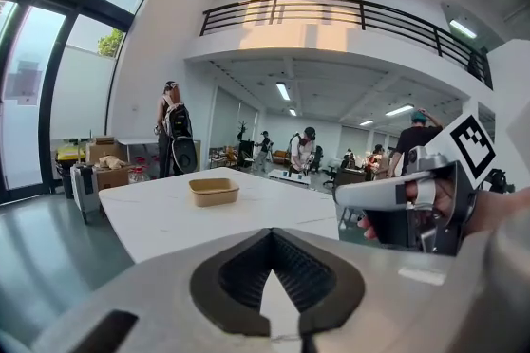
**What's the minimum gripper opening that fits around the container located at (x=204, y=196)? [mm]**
Looks like 142 mm.

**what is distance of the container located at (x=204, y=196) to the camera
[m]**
The depth is 0.404 m.

